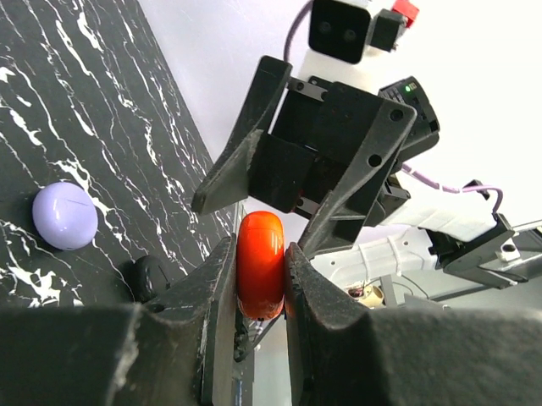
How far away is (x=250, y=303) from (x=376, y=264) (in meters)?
0.438

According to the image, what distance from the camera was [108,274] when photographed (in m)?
0.281

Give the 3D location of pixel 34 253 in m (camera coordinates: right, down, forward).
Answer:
(-0.151, 0.032, 0.215)

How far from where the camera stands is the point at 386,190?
34.3cm

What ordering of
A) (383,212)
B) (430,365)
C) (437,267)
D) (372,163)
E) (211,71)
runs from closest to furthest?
(430,365) < (372,163) < (383,212) < (437,267) < (211,71)

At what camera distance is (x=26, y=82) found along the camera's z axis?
0.829 ft

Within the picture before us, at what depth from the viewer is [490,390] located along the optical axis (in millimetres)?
29

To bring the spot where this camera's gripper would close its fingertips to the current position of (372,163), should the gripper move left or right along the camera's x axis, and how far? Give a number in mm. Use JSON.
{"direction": "right", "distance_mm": 67}

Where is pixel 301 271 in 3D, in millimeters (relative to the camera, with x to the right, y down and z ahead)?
(11, 21, 103)

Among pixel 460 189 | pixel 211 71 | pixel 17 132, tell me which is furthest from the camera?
pixel 211 71

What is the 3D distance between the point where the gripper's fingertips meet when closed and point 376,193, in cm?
10.4

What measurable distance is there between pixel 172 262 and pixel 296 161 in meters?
0.230

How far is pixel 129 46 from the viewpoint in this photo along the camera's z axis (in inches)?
18.25

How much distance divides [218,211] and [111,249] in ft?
1.183

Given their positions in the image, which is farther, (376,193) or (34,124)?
(34,124)

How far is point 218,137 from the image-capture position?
0.724m

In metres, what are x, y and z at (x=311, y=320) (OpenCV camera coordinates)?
(0.009, 0.022, 0.065)

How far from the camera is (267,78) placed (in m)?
0.221

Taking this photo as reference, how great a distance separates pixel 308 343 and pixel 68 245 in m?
0.216

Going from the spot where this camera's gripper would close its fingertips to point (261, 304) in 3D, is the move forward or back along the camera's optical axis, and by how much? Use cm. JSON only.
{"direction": "back", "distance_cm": 1.8}

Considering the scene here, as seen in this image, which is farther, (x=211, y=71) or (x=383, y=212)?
(x=211, y=71)

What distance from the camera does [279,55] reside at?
64.3 centimetres

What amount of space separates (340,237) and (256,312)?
0.363 ft

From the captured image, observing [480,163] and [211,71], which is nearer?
[211,71]

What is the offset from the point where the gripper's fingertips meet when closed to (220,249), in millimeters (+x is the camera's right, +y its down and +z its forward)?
(-15, -2, -22)

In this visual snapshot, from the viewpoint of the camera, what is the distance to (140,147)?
1.329 feet

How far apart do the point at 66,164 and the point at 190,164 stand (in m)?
0.300
